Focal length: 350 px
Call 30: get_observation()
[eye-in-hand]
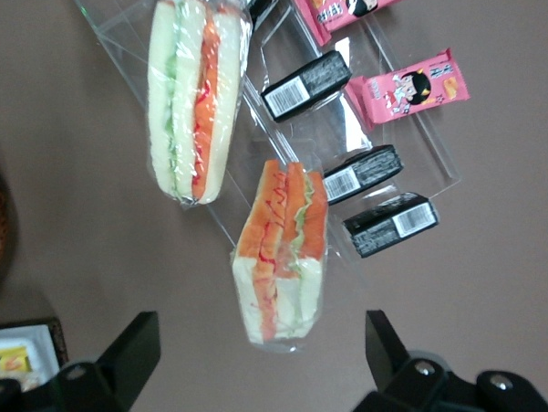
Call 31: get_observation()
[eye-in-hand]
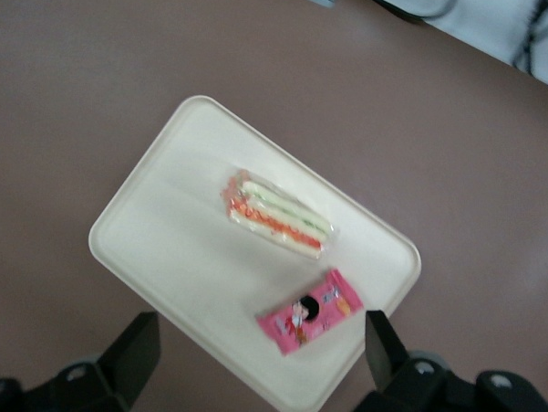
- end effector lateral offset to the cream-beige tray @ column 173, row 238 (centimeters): left by 14.5
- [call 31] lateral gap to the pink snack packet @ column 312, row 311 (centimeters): right by 3.8
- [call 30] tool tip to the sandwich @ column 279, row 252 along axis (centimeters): 3.8
